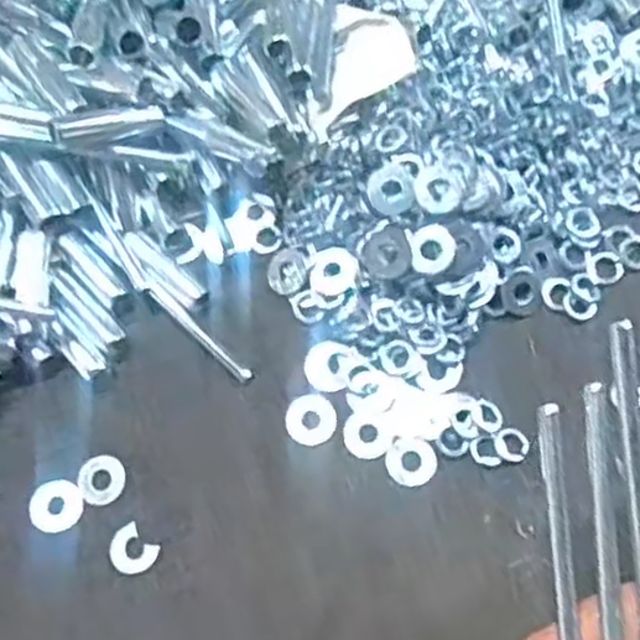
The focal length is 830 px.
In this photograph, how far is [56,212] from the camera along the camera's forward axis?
33.3cm

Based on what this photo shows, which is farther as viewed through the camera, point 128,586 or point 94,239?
point 94,239

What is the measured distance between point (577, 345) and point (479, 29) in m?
0.143

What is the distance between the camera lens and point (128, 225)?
34.1cm

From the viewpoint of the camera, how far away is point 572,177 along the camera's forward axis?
338 mm

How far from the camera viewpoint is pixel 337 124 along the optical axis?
1.092 ft

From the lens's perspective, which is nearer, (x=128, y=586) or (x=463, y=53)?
(x=128, y=586)

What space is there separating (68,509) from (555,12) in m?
0.284

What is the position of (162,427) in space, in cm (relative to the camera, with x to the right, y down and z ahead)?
(-6.1, 4.2, 32.0)

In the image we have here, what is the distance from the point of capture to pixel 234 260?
1.117 ft

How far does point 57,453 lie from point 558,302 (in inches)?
8.05

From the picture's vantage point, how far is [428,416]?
315 mm

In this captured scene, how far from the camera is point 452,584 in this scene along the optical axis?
289 mm

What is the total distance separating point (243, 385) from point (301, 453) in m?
0.036

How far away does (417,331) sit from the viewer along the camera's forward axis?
323 millimetres

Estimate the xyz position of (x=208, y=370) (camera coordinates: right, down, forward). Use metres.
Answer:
(-0.044, 0.020, 0.328)

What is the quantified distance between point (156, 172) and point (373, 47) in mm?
104

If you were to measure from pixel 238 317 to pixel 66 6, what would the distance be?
0.147 meters

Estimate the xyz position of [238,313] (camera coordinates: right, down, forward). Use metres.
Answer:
(-0.033, -0.002, 0.334)

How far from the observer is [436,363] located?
32.1 cm

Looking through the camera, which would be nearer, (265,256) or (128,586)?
(128,586)
